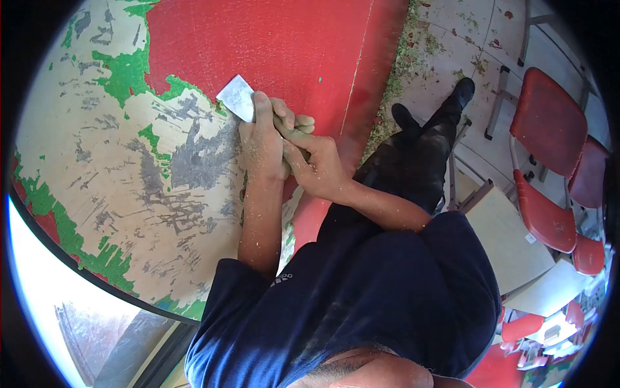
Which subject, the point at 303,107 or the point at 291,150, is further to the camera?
the point at 303,107

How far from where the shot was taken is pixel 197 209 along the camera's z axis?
0.252 metres

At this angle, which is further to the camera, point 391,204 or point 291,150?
point 391,204

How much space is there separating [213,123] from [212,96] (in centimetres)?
3.6

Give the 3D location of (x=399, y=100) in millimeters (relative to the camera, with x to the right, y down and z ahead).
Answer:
(522, -638, 1044)

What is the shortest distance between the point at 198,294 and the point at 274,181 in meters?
0.303

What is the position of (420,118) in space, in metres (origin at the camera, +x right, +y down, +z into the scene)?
(0.648, -0.516, 1.030)

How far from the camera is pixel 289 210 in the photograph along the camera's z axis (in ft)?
1.996

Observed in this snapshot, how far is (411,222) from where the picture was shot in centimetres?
32.2

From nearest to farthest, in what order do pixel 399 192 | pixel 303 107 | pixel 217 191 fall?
pixel 217 191, pixel 303 107, pixel 399 192

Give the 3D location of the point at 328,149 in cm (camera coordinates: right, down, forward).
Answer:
(1.7, -6.7, 24.3)

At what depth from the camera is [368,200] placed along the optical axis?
295 millimetres

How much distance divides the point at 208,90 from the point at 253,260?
0.931ft

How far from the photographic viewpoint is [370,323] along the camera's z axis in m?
0.172

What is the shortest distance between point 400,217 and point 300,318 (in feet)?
0.747

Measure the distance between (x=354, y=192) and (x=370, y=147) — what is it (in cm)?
121.1

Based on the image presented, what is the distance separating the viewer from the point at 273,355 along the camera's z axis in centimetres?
17.0

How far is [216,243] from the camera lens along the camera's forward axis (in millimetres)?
332

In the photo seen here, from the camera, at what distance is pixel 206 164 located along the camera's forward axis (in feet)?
0.759

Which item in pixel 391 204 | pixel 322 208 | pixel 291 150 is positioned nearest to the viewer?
pixel 291 150

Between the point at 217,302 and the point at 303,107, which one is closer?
the point at 217,302

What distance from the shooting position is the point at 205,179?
24.3 centimetres

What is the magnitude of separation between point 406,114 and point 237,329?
1.306m
